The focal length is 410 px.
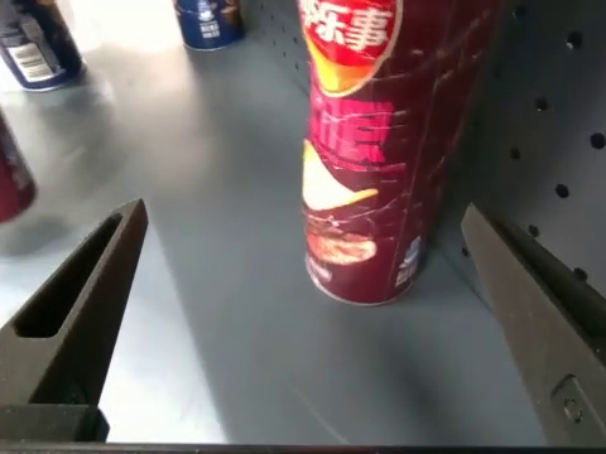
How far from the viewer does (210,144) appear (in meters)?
0.334

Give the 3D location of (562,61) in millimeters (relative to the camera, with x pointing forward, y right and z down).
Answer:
(146, 89, -57)

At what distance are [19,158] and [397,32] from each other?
0.246m

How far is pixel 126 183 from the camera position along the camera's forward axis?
30.9cm

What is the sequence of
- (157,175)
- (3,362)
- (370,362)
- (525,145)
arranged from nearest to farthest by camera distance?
(3,362) → (525,145) → (370,362) → (157,175)

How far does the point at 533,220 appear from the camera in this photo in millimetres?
185

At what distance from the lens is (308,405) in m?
0.218

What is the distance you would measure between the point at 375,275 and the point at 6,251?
0.250 m

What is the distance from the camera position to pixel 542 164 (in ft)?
0.556

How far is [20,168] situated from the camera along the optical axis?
0.250 meters

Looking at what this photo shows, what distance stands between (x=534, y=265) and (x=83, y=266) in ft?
0.340

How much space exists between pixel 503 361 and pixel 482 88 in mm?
140

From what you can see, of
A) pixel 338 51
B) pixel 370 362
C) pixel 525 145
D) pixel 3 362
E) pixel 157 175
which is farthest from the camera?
pixel 157 175

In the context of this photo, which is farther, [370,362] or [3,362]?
[370,362]

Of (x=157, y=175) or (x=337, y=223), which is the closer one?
(x=337, y=223)

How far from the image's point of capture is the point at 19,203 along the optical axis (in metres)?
0.252

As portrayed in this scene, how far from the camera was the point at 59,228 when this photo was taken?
28.3 cm

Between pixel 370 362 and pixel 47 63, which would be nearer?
pixel 370 362

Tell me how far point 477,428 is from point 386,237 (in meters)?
0.107

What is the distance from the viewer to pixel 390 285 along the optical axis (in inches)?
8.95

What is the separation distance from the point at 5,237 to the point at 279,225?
196 mm

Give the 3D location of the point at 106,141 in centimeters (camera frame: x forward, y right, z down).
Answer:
(33.8, -16.7, -7.2)

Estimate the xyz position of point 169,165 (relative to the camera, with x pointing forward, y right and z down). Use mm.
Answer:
(320, -106, -48)
